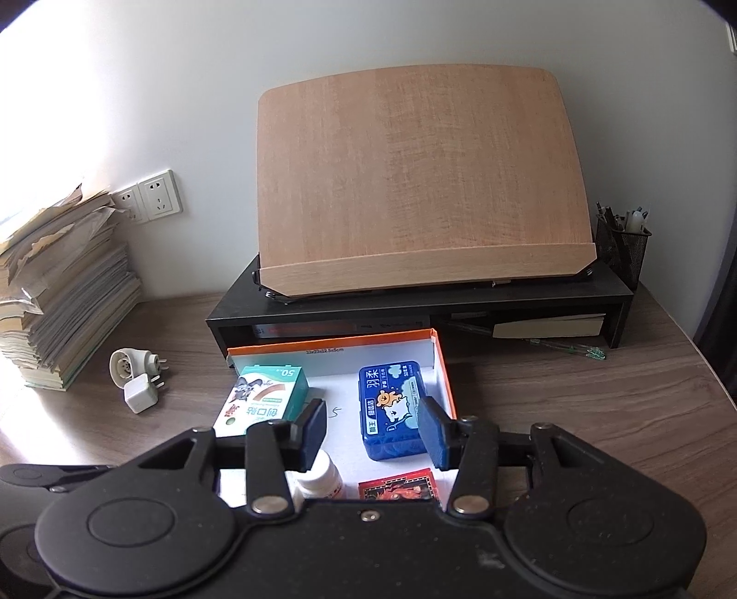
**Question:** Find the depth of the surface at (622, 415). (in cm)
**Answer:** 26.5 cm

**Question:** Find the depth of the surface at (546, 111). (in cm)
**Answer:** 31.8 cm

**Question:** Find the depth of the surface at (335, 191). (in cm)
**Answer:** 36.2 cm

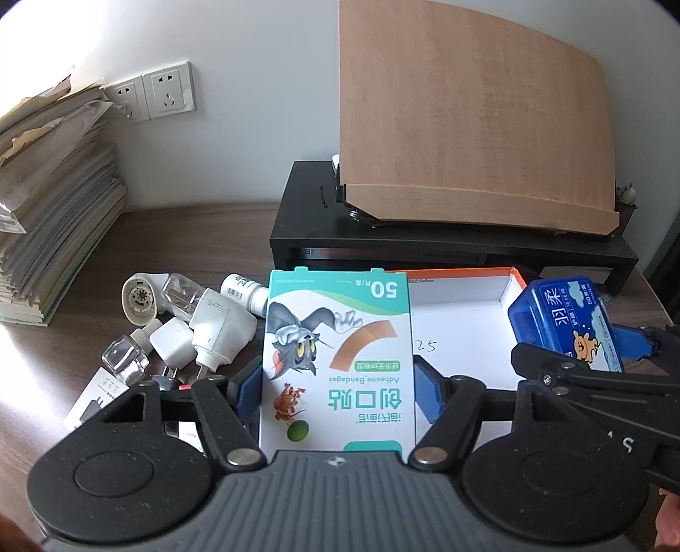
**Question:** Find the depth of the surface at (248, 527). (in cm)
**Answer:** 4.0 cm

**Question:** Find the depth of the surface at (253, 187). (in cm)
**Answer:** 48.5 cm

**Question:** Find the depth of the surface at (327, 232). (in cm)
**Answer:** 30.2 cm

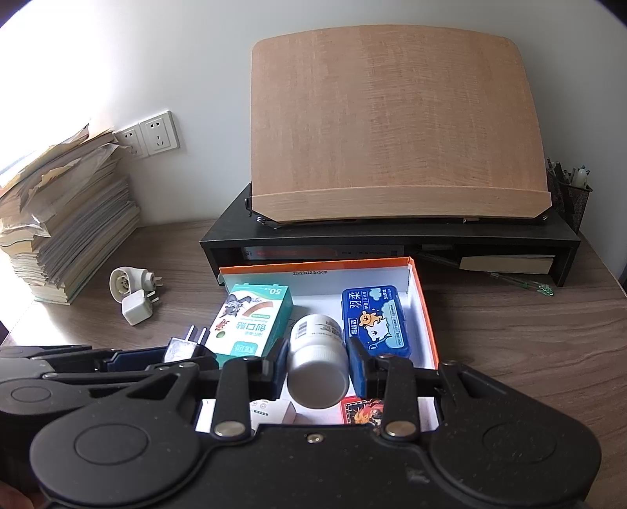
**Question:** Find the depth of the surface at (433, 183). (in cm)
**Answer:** 31.1 cm

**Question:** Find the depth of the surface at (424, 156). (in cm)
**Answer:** 30.8 cm

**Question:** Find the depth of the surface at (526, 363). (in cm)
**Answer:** 23.1 cm

